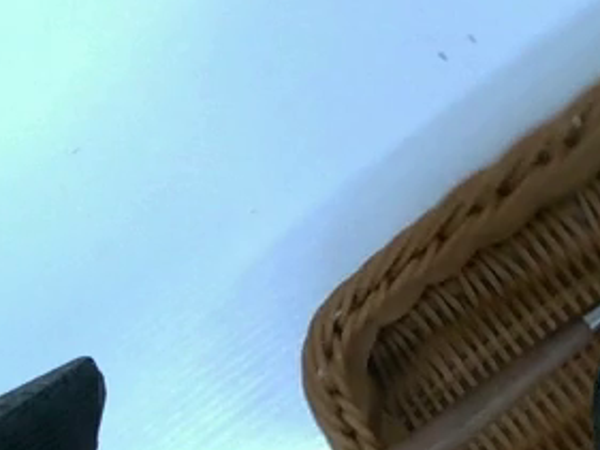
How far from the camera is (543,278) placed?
12.82 inches

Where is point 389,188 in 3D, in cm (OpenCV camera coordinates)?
(3.8, -1.5, 35.0)

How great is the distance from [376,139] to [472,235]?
0.257ft

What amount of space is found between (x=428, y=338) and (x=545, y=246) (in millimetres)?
59

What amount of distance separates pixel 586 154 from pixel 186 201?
170mm

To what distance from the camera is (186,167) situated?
0.370m

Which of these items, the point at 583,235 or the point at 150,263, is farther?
the point at 150,263

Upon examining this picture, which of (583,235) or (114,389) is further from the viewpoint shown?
(114,389)

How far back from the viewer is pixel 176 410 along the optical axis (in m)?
0.358

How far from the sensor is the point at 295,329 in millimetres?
351

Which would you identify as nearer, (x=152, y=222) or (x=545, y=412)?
(x=545, y=412)

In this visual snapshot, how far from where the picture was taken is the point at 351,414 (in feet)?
0.924

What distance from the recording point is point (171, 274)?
36.6 centimetres

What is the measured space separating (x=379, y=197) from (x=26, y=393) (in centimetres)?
23.7

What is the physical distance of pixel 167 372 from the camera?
0.361 meters

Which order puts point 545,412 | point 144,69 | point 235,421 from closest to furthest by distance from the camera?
point 545,412 < point 235,421 < point 144,69

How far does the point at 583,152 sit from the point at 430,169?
0.255ft

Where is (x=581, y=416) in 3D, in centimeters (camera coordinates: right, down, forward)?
(11.1, 7.5, 31.7)

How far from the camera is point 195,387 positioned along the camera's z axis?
14.07 inches

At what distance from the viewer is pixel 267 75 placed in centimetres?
36.7

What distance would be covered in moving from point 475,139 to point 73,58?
18.1 cm

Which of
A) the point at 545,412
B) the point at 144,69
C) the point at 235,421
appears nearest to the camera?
the point at 545,412

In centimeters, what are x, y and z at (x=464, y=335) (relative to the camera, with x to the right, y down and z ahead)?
(6.6, 4.4, 32.9)
